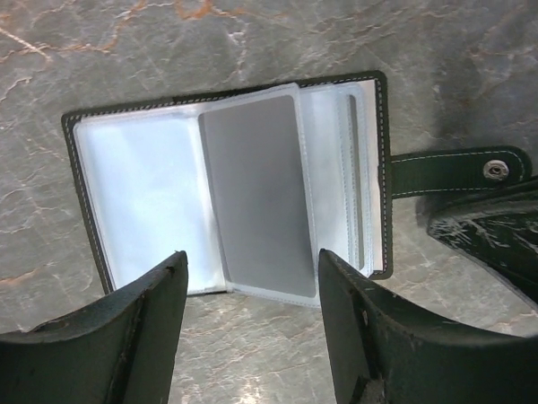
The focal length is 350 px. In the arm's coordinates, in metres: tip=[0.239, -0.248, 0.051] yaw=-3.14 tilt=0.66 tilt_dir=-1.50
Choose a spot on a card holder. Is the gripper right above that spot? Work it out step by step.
Card holder: at (249, 180)
Going straight down, the gripper lands at: (255, 245)
Gap right in the picture ≈ -0.003 m
Gap up in the picture ≈ 0.033 m
Picture right, in the arm's axes = (cos(yaw), sin(yaw)) = (cos(-3.14), sin(-3.14)) = (-1.000, -0.002)
Picture up, in the arm's axes = (-sin(yaw), cos(yaw)) = (0.002, -1.000)
Move = gap right · picture right + gap up · picture up = -0.003 · (-1.000, -0.002) + 0.033 · (0.002, -1.000) = (0.003, -0.033) m
New position = tip + move = (0.239, -0.248) + (0.003, -0.033) = (0.242, -0.281) m
Length of the move = √(0.003² + (-0.033)²) = 0.033 m
Lined up (within 0.02 m)? 0.033 ≥ 0.02, so no
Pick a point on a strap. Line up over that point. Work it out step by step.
Strap: at (472, 170)
Going straight down, the gripper lands at: (255, 245)
Gap right in the picture ≈ 0.106 m
Gap up in the picture ≈ 0.037 m
Picture right, in the arm's axes = (cos(yaw), sin(yaw)) = (cos(-3.14), sin(-3.14)) = (-1.000, -0.002)
Picture up, in the arm's axes = (-sin(yaw), cos(yaw)) = (0.002, -1.000)
Move = gap right · picture right + gap up · picture up = 0.106 · (-1.000, -0.002) + 0.037 · (0.002, -1.000) = (-0.106, -0.037) m
New position = tip + move = (0.239, -0.248) + (-0.106, -0.037) = (0.133, -0.285) m
Length of the move = √((-0.106)² + (-0.037)²) = 0.112 m
Already lined up (within 0.02 m)? 0.112 ≥ 0.02, so no
